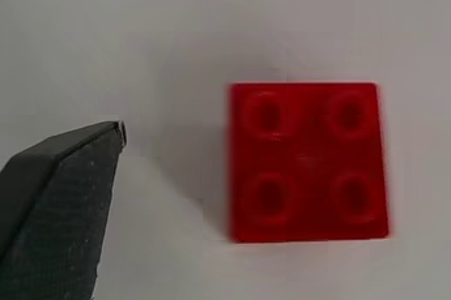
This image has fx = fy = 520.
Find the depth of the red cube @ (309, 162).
104 mm
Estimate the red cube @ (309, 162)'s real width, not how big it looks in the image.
31 mm
